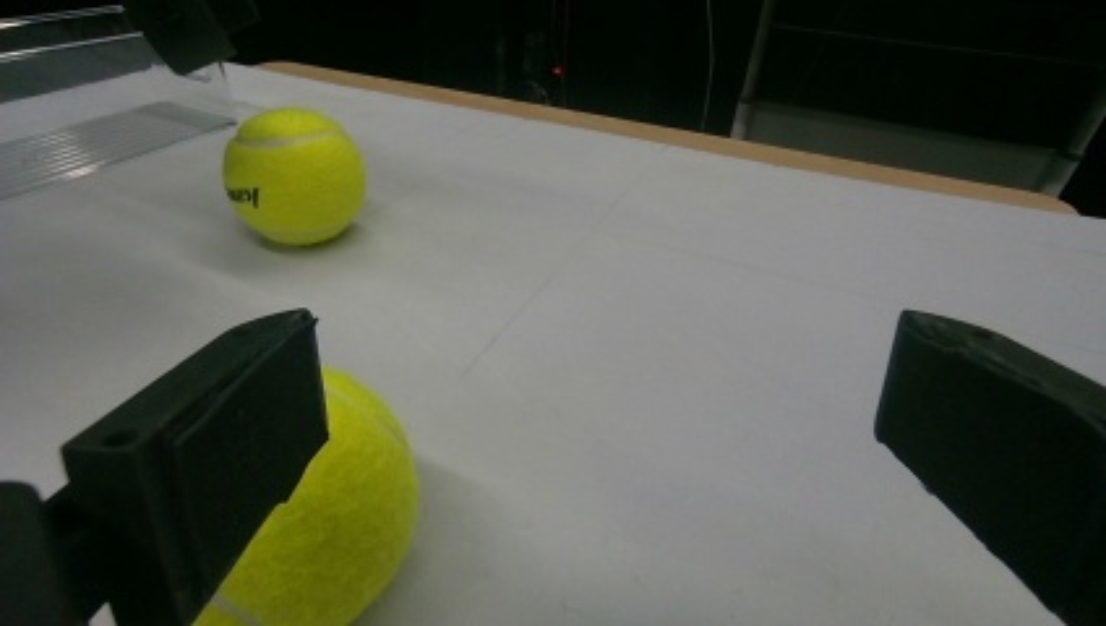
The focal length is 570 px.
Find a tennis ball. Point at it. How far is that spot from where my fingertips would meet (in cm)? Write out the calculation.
Where the fingertips would meet: pixel (596, 356), depth ≈ 11.2 cm
Tennis ball: pixel (293, 165), depth ≈ 25.0 cm
Forward = object depth - fingertip depth = 25.0 - 11.2 = 13.8 cm
Right of the fingertips ≈ -12.3 cm
Down from the fingertips ≈ -7.4 cm
Total distance = √(forward² + right² + down²) = √(13.8² + (-12.3)² + (-7.4)²) = 19.9 cm
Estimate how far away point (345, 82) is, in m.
0.55
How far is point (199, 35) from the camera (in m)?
0.20
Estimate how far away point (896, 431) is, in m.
0.09
